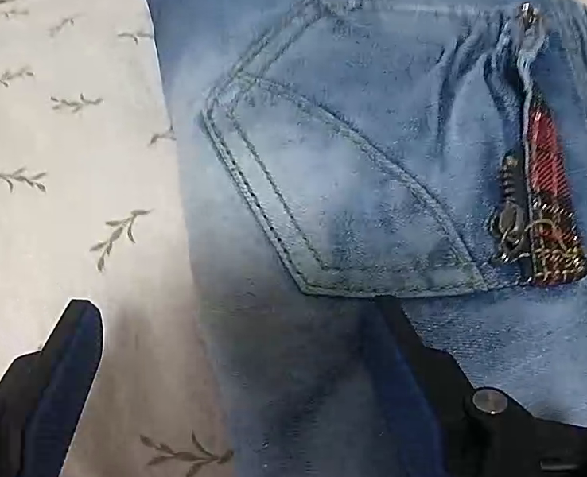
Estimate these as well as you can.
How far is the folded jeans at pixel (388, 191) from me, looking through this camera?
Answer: about 127 millimeters
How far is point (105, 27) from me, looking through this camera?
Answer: about 229 millimeters
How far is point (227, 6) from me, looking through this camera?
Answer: about 155 millimeters
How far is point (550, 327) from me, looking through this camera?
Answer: about 116 millimeters
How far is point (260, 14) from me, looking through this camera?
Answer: about 152 millimeters
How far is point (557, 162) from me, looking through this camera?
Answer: about 132 millimeters
